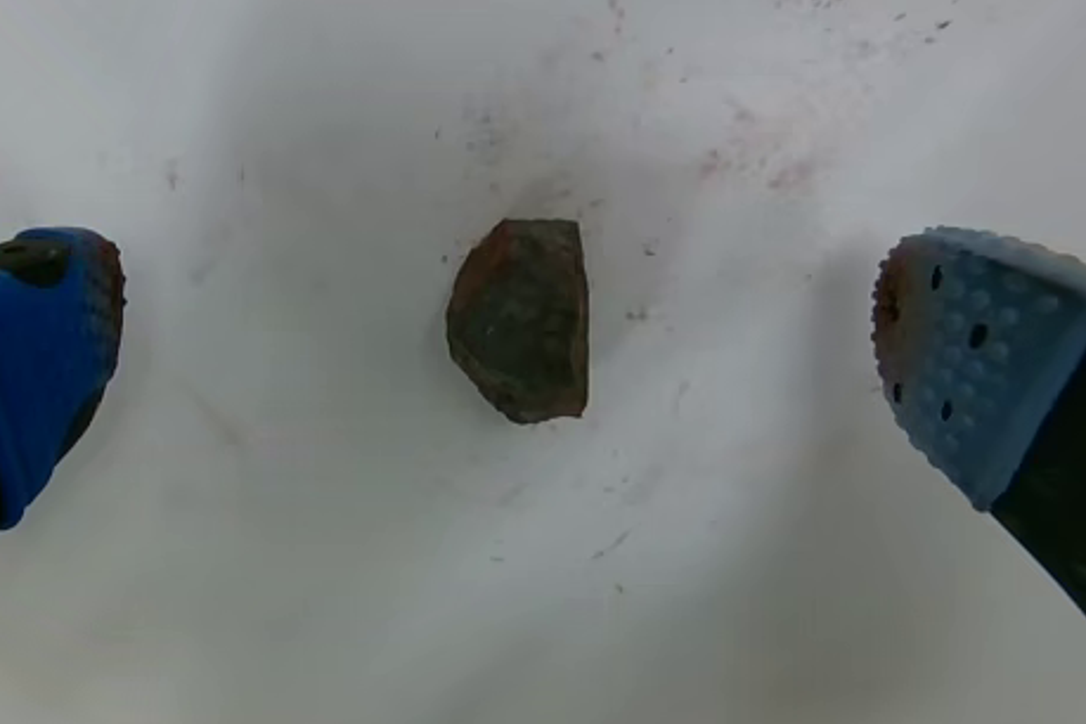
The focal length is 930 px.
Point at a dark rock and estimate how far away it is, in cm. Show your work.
Position in the image: (516, 315)
Endpoints: (518, 221), (518, 422)
Apparent size = 422 − 221 = 201 px
Physical size ≈ 2.7 cm
Depth = focal length × physical size ÷ apparent size = 930 × 2.7 ÷ 201 = 12.5 cm
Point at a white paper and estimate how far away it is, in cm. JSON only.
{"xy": [311, 592], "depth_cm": 15.6}
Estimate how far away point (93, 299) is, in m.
0.104
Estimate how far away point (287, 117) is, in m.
0.126
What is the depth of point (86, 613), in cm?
16.0
